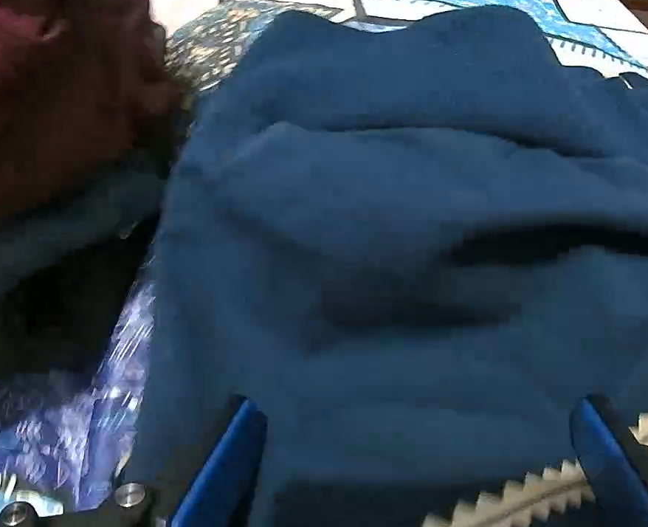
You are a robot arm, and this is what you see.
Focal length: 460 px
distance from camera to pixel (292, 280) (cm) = 12.0
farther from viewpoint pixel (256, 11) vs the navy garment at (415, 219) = pixel (256, 11)
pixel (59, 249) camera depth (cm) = 18.0
